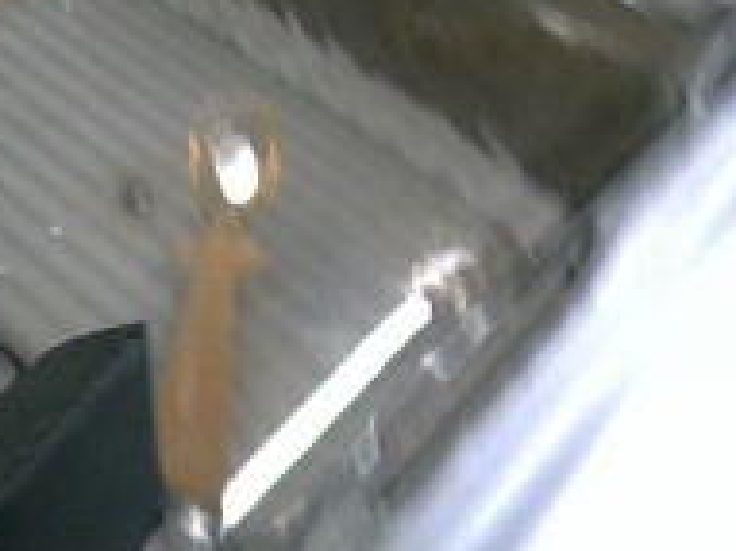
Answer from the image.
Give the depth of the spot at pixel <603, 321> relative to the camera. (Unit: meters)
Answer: 0.256 m
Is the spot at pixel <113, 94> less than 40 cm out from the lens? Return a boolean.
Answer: true
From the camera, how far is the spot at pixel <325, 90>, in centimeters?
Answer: 30.1 cm
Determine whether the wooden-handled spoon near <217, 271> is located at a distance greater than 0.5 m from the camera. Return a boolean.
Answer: false
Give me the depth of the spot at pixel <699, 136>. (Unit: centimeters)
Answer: 31.0 cm
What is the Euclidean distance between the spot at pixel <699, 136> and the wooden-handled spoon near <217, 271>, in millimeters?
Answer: 185 mm
